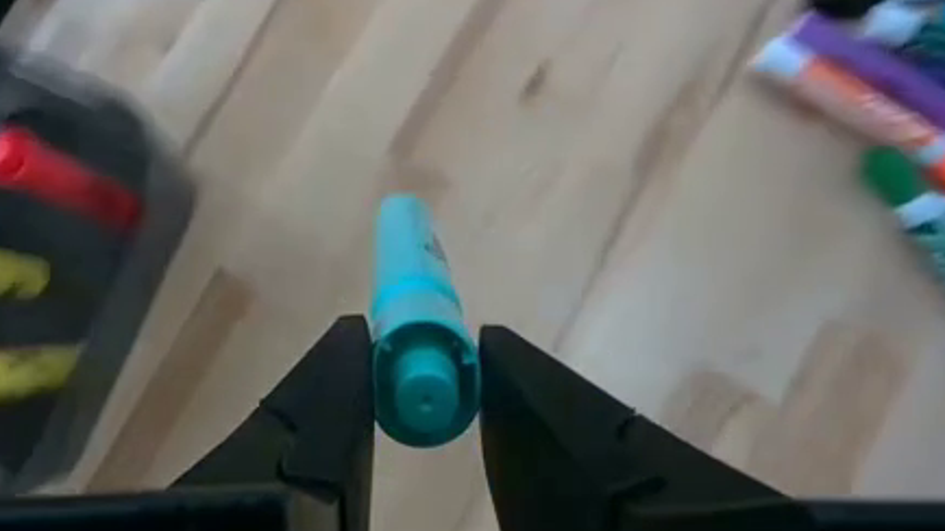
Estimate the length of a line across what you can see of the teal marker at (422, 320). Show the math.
Actual size ~ 1.4 cm
Endpoints: (371, 323), (462, 319)
Size in pixels = sqrt((462 - 371)**2 + (323 - 319)**2) = 91 px
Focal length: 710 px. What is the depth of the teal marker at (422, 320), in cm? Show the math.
Distance = focal length * actual size / size in pixels = 710 * 1.4 / 91 = 10.9 cm
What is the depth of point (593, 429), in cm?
7.2
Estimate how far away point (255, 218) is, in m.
0.36
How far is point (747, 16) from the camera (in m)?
0.35
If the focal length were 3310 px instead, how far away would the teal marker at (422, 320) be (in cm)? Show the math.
Distance = focal length * actual size / size in pixels = 3310 * 1.4 / 91 = 50.9 cm
